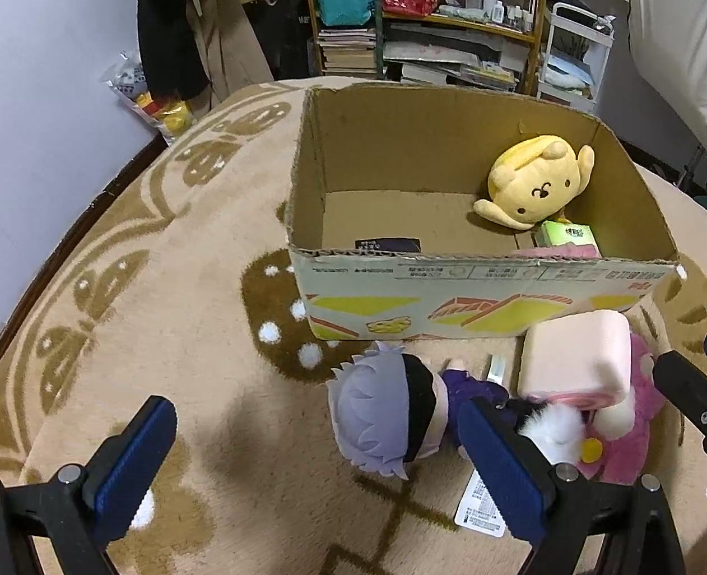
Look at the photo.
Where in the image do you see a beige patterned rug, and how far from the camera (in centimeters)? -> (x=188, y=282), 26 centimetres
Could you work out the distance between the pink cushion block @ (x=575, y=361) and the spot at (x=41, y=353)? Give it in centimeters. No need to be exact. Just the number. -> 45
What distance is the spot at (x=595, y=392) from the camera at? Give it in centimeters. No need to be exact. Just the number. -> 16
